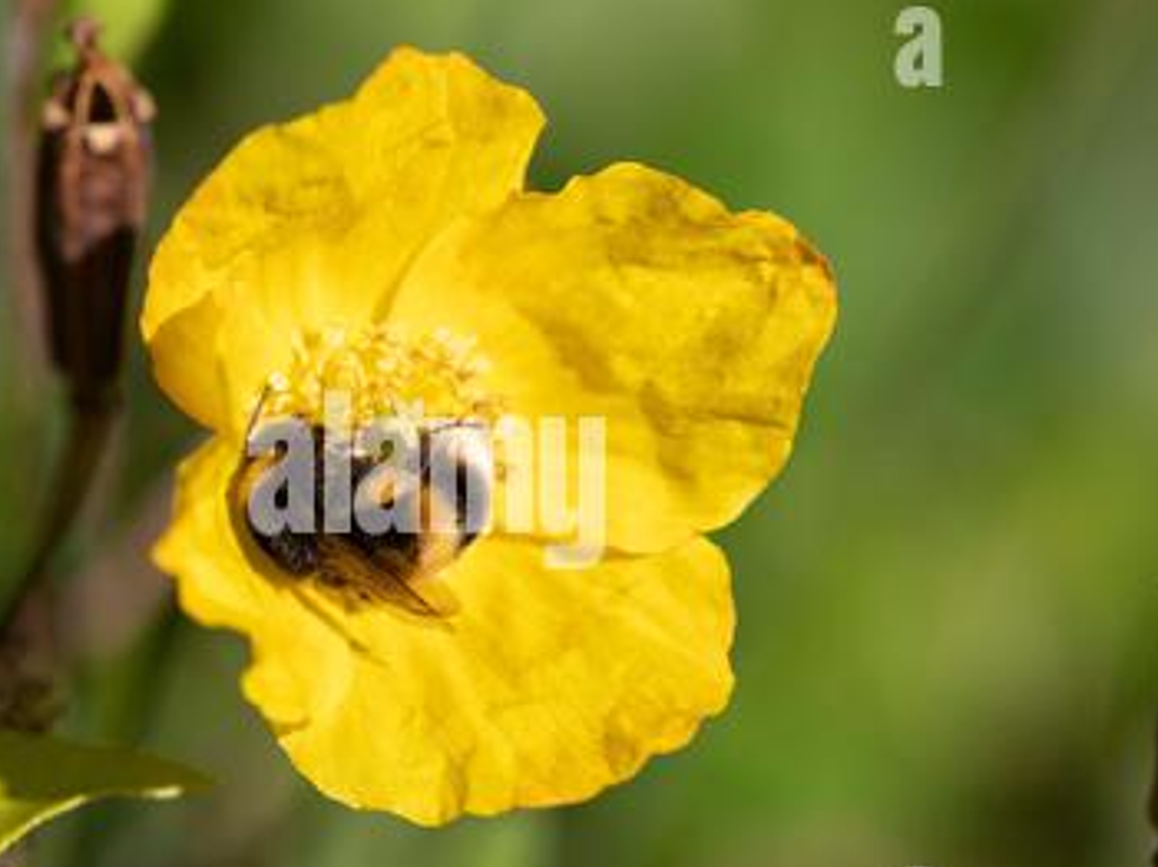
The estimated depth of the brown seed capsule from the camera is 22.5 centimeters.
Straight-line distance, the bumblebee near [365, 484] to the yellow poppy flower near [461, 335]: 1.7 centimeters.
The Euclidean distance from the brown seed capsule near [90, 213] to the spot at [289, 64] measures 7.6 centimeters.
In terms of distance to the camera, between the spot at [289, 64] and the spot at [636, 627] the larger belongs to the spot at [289, 64].
